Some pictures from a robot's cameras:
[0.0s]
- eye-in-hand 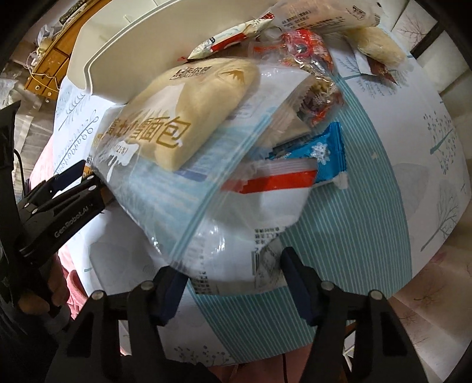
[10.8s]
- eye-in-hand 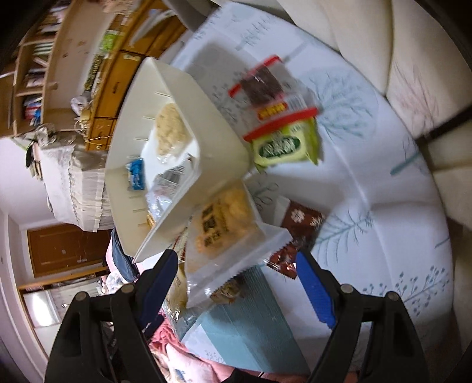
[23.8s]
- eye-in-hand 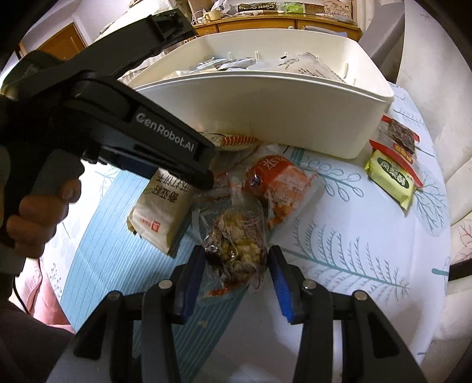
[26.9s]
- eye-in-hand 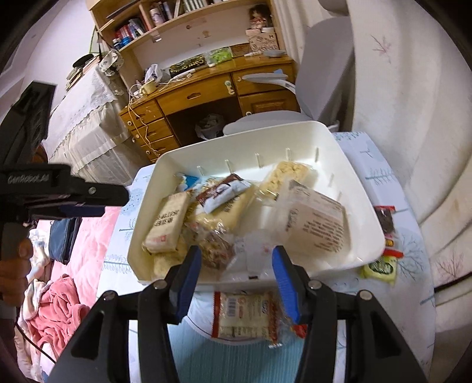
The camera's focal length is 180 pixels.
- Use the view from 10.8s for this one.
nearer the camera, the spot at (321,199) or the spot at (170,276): the spot at (170,276)
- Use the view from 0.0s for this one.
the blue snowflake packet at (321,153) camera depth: 4.2 inches
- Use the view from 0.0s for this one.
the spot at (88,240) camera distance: 6.9 inches
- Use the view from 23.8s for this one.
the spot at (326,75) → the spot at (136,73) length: 69.8 inches
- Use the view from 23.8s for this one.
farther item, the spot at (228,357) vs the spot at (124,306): the spot at (228,357)
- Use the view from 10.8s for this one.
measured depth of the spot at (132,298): 2.5 inches
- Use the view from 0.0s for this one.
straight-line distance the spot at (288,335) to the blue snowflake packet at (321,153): 6.7 inches
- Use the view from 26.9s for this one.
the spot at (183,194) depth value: 11.8 inches
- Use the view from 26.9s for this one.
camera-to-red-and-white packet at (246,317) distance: 7.8 inches
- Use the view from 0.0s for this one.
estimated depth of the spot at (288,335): 5.6 inches
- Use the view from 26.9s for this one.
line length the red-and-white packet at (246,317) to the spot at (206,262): 3.5 inches
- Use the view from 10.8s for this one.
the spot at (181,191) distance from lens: 6.1 inches
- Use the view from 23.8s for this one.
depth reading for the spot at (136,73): 45.3 inches
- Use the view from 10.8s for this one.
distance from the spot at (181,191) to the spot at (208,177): 1.0 inches
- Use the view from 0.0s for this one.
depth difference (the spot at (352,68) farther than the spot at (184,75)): 0.8 inches
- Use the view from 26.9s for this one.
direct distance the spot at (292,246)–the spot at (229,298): 4.4 inches
